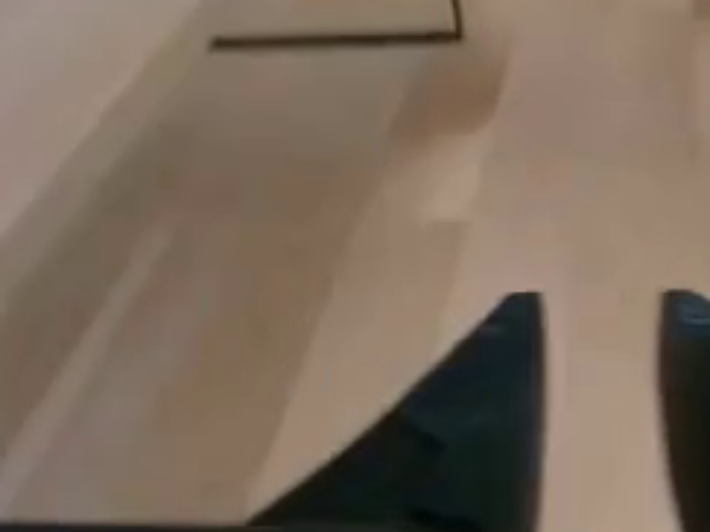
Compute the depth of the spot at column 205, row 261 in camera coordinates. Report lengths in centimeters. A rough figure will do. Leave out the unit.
40
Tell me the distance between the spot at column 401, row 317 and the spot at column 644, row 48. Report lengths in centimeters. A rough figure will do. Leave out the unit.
20
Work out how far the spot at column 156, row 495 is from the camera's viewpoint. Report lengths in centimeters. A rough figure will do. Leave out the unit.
32
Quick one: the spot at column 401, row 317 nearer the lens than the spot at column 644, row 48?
yes
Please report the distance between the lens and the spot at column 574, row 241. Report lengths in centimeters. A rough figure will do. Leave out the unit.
36
